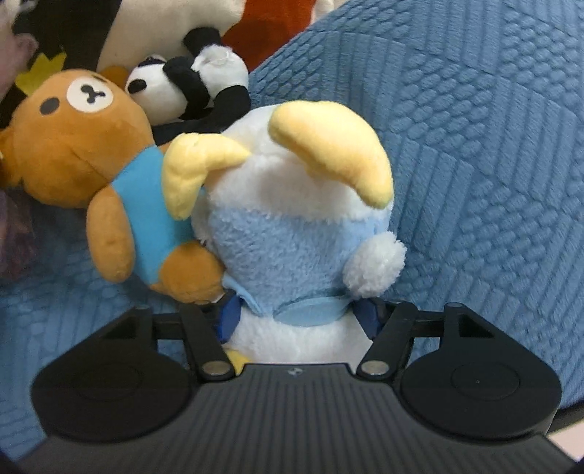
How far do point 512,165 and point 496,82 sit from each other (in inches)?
1.92

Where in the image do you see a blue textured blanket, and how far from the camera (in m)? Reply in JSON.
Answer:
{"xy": [493, 146], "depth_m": 0.120}

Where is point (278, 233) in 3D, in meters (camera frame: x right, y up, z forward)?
(-0.008, 0.002, 0.108)

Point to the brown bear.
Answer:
(84,146)

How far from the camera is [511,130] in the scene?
11.1 cm

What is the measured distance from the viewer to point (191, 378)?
0.056 metres

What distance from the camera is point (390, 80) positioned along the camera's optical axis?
0.146m

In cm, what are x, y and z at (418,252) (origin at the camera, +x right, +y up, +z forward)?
(7.3, -0.9, 15.9)

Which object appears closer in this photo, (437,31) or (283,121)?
(283,121)

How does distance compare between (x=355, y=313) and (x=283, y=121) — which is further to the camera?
(x=355, y=313)

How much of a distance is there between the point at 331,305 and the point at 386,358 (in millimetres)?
52

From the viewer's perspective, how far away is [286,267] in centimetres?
11.3

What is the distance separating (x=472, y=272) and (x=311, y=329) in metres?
0.101

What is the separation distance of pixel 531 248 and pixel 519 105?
81 mm

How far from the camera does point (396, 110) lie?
149 millimetres

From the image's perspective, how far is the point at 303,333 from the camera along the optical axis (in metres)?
0.116

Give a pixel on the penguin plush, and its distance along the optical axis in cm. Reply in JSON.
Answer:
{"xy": [299, 226], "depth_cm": 10.9}

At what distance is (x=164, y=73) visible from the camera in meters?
0.159

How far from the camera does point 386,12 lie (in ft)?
0.422

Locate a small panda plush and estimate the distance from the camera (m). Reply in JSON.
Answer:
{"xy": [193, 88], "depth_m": 0.174}
